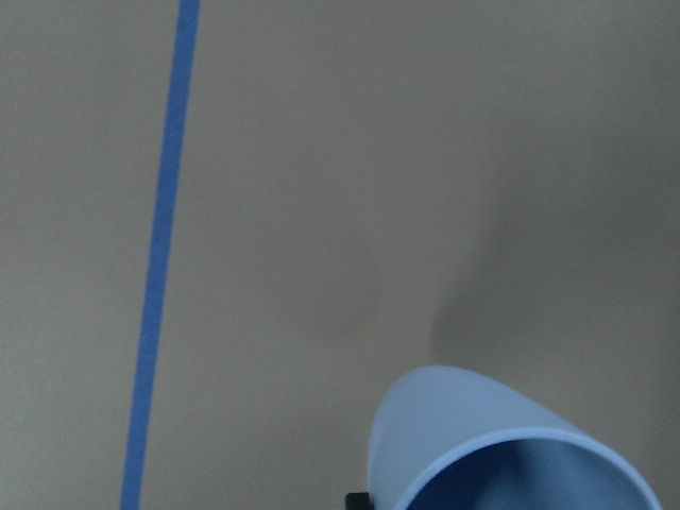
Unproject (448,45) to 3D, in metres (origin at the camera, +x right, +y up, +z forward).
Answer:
(0.064, 0.125, 0.291)

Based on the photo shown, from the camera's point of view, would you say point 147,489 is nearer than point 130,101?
No

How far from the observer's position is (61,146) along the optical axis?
0.907 feet

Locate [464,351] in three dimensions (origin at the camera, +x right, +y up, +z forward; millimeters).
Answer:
(79, -59, 313)

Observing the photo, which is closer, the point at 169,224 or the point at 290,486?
the point at 169,224

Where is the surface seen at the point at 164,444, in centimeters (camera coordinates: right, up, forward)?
(-10.7, -11.4, 30.1)

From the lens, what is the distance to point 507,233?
0.306 meters

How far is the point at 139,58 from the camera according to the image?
275 mm

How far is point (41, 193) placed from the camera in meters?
0.278

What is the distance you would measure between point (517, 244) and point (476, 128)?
7.6 centimetres

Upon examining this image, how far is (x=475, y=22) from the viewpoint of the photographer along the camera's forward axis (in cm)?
29.1

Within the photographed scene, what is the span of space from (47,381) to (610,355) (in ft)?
1.155

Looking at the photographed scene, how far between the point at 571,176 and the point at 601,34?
0.291 ft

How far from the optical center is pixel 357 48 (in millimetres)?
286

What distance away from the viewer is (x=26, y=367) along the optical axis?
288 millimetres

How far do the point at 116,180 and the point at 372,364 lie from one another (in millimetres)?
186

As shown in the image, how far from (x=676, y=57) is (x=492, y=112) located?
0.128 meters

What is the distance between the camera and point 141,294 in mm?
289

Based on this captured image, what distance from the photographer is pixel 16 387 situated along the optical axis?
28.8 cm

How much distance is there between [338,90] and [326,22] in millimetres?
38

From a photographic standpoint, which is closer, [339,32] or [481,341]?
[339,32]
